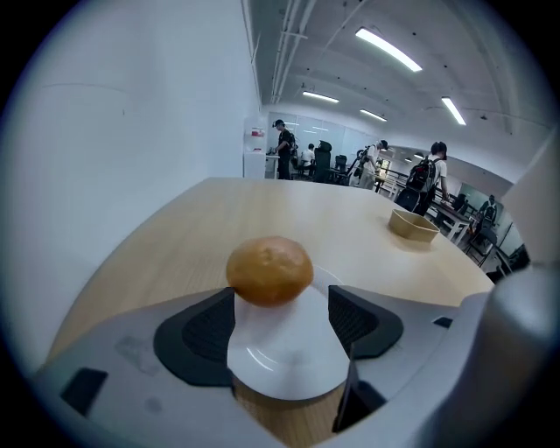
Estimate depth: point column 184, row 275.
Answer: 14.3 cm
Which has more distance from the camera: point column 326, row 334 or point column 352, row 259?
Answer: Point column 352, row 259
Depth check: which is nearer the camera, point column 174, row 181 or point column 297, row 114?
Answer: Point column 174, row 181
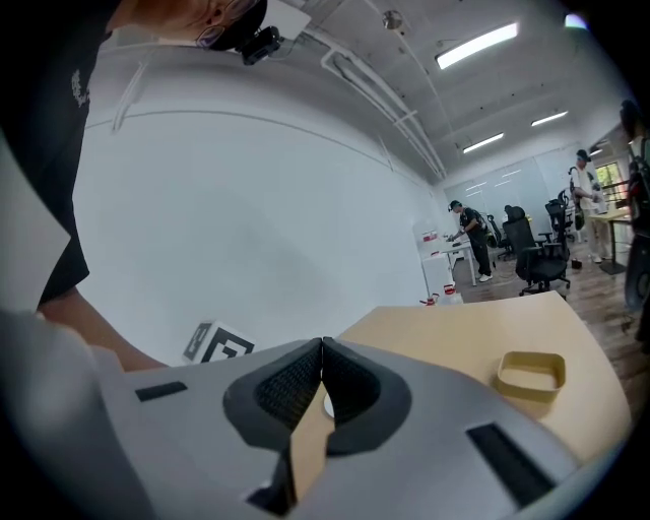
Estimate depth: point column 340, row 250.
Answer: 86.7 cm
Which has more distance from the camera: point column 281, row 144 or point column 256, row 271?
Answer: Point column 281, row 144
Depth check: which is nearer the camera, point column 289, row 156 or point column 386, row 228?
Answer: Point column 289, row 156
